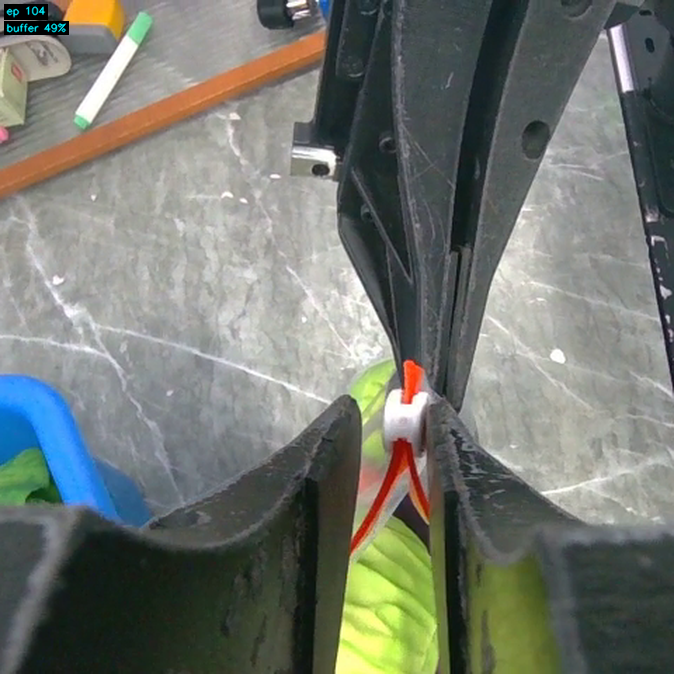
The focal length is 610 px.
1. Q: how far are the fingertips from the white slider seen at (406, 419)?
0.5 centimetres
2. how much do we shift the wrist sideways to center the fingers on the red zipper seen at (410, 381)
right by 0.4 centimetres
